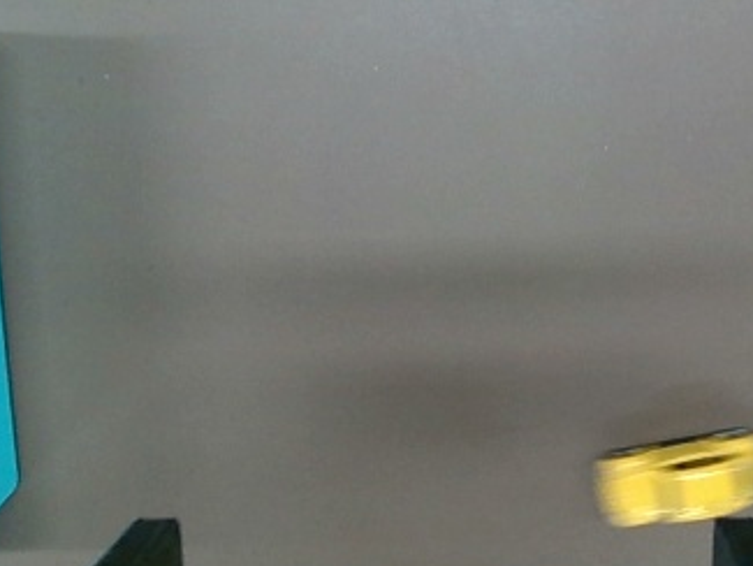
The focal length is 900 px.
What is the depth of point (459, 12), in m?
0.550
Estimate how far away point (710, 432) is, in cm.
58.9
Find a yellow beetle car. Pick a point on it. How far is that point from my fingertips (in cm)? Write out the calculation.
Where the fingertips would meet: at (451, 533), depth ≈ 16.4 cm
Yellow beetle car: at (714, 474), depth ≈ 56.0 cm
Forward = object depth - fingertip depth = 56.0 - 16.4 = 39.6 cm
Right of the fingertips ≈ 14.0 cm
Down from the fingertips ≈ 11.3 cm
Straight-line distance = √(forward² + right² + down²) = √(39.6² + 14.0² + 11.3²) = 43.5 cm
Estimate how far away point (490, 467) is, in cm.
59.2
